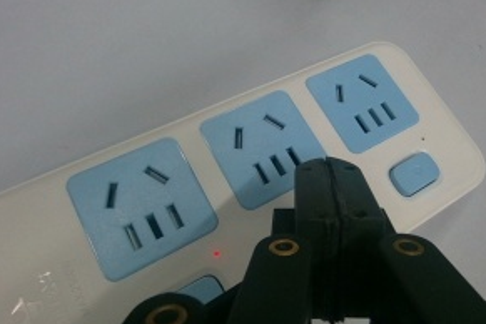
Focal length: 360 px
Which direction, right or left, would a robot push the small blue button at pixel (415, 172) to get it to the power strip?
left
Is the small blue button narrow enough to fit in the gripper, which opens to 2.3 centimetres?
yes
